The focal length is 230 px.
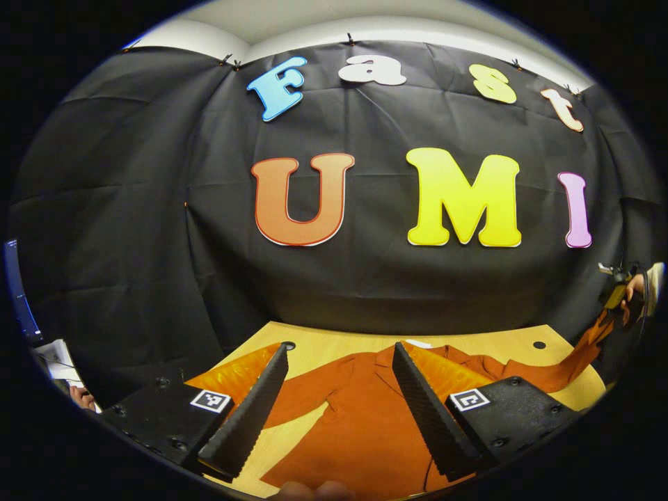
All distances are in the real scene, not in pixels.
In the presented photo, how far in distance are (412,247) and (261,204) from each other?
0.436m

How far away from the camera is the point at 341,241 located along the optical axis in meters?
0.566

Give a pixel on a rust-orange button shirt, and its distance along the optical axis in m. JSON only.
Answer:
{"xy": [358, 418], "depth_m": 0.295}

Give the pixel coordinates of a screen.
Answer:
(14,291)

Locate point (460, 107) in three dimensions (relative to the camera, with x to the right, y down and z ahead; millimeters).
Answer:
(374, -497, 454)

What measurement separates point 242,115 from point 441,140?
65.1 centimetres

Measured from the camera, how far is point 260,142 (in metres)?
0.602

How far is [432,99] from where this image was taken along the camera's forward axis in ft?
1.551

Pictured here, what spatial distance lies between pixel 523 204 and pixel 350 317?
0.627 metres

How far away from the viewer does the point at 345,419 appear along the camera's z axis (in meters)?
0.294

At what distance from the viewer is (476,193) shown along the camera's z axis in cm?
46.9

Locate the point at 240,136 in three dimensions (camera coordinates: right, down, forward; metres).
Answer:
(-0.314, -0.433, 0.603)

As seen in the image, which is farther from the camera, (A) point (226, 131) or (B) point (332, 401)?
(A) point (226, 131)

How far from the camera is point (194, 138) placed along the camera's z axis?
22.61 inches

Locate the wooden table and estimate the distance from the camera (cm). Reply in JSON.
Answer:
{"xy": [330, 351], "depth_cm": 54.6}

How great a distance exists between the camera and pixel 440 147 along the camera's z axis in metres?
0.484

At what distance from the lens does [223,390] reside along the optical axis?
0.074 m

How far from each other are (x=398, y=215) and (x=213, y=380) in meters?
0.528

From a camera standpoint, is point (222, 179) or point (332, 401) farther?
point (222, 179)
